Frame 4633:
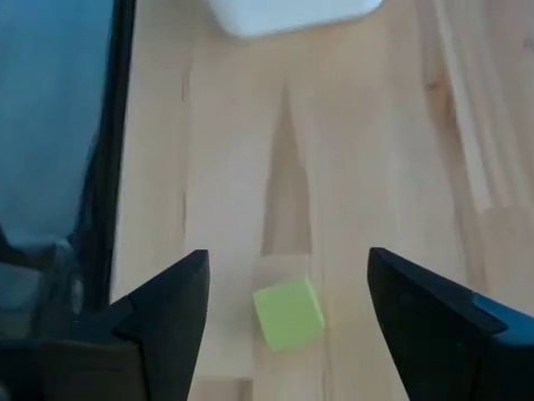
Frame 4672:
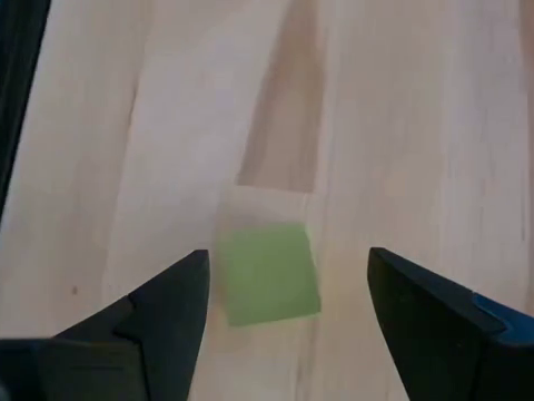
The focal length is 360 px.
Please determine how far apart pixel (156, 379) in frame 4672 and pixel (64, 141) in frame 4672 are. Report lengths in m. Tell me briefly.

Roughly 0.125 m.

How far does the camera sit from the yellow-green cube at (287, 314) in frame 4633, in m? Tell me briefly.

0.182 m or so.

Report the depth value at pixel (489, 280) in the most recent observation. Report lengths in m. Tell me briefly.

0.136 m, roughly.

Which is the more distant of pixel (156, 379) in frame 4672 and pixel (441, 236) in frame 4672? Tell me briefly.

Pixel (441, 236) in frame 4672 lies farther out.

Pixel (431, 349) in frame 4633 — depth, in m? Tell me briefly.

Around 0.074 m.

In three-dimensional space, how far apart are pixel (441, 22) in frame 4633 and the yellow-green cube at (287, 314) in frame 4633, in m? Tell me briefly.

My estimate is 0.215 m.

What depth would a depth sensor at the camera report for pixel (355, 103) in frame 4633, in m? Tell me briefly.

Looks like 0.238 m.

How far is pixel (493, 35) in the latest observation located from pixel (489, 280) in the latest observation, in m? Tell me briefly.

Around 0.101 m.

